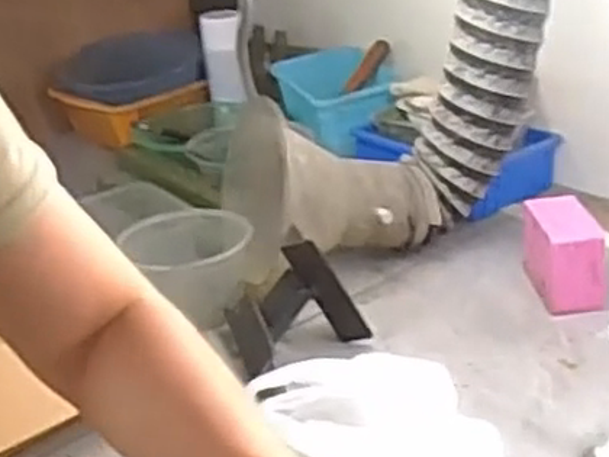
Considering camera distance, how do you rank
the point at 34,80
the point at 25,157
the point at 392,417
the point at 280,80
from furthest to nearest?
the point at 34,80 > the point at 280,80 > the point at 392,417 > the point at 25,157

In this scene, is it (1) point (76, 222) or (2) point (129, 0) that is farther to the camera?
(2) point (129, 0)

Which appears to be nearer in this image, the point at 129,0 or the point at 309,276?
the point at 309,276

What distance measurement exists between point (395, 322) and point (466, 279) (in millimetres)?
127

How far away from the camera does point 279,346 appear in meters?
0.969

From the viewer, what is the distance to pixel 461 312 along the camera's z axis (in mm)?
1012

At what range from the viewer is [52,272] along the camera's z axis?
0.522 meters

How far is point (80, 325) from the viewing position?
0.532 meters

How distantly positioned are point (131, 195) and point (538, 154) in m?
0.538

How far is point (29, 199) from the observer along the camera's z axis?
51.3 centimetres

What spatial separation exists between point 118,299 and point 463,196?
2.055ft

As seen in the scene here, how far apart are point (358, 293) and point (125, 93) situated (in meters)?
0.743

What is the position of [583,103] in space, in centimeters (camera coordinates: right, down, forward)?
(37.6, -16.8, 126.2)

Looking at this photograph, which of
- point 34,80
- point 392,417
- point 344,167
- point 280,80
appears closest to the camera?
point 392,417

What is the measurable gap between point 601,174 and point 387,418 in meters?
0.692

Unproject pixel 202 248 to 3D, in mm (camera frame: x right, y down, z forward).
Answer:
(-120, 24, 1154)

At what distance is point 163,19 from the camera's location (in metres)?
1.929

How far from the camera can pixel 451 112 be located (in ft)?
3.491

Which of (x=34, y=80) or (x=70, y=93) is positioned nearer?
(x=70, y=93)

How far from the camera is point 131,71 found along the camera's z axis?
1646mm

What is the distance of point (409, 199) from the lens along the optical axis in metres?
1.086

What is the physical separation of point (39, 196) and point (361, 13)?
1.087 meters

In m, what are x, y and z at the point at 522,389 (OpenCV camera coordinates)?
(0.202, 0.148, 0.870)
